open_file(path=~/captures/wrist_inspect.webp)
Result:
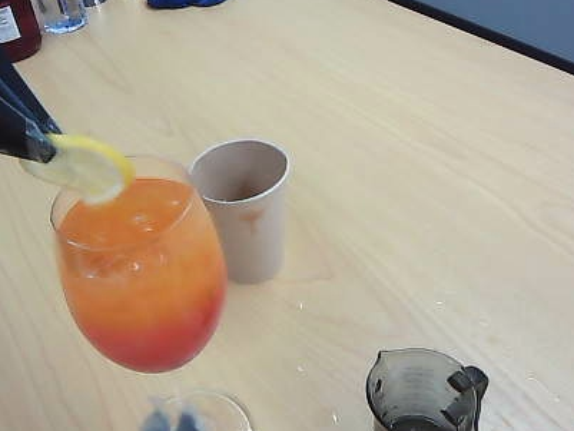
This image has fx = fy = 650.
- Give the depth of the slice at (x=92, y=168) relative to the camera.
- It's roughly 11 inches from the lens.
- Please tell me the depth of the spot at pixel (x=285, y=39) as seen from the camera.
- Looks like 32 inches.
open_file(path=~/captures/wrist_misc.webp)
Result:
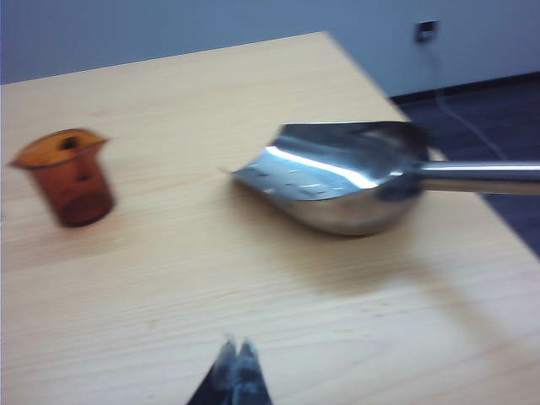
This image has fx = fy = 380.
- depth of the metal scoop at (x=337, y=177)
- It's about 12 inches away.
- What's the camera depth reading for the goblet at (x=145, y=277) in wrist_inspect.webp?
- Approximately 11 inches.
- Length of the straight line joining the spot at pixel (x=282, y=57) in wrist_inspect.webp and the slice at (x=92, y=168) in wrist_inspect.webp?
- approx 21 inches
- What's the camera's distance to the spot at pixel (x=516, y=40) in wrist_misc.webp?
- Maybe 73 inches.
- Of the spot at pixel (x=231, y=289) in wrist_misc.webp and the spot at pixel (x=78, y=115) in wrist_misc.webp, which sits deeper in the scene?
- The more distant is the spot at pixel (x=78, y=115) in wrist_misc.webp.
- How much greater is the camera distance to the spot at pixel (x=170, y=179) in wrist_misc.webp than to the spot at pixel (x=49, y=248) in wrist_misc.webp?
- 2 inches, approximately.
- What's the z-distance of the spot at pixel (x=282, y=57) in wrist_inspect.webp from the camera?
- Maybe 31 inches.
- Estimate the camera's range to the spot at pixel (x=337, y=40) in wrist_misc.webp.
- Somewhere near 67 inches.
